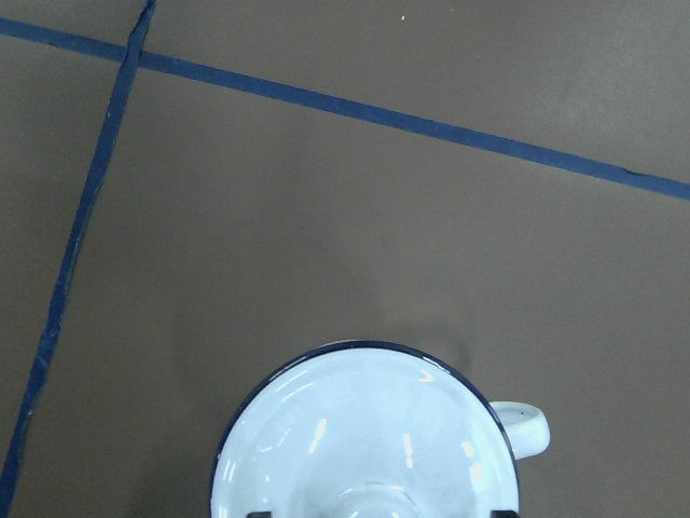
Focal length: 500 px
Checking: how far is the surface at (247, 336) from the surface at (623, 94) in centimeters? ~26.3 cm
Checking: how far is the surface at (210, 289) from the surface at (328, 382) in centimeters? ~12.0 cm
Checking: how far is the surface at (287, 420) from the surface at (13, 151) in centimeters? ~22.9 cm
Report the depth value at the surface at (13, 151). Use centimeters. ~28.5 cm
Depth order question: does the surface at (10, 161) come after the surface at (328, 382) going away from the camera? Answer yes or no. yes
